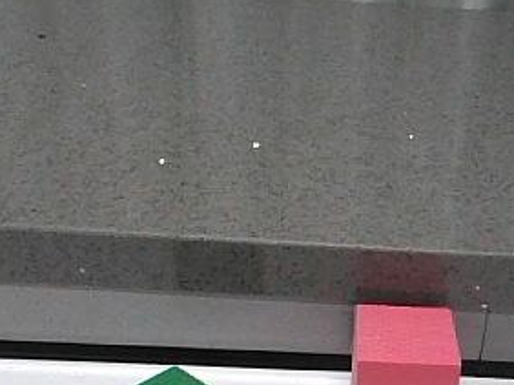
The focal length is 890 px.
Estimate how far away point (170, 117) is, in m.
0.70
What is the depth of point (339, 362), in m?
0.59
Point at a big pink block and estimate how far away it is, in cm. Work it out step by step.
Pixel: (405, 360)
Edges: (352, 374), (458, 374)
Size in the image = 458 - 352 = 106 px
Real size ≈ 5.9 cm
Distance = focal length · real size / size in the image = 890 · 5.9 / 106 = 49.5 cm
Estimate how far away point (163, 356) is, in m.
0.59
